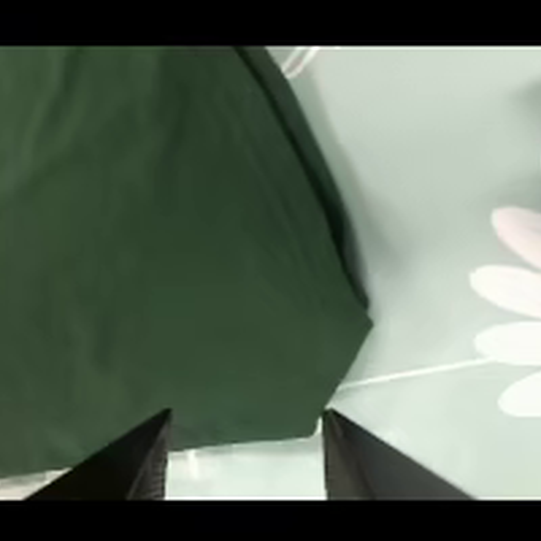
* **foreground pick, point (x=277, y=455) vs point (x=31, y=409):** point (x=277, y=455)
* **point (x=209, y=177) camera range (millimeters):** 254
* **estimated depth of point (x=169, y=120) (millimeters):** 256
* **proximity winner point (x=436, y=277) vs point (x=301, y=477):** point (x=436, y=277)
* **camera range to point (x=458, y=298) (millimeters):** 214
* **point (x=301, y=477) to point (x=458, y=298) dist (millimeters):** 117
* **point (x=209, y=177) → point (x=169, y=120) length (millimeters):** 29
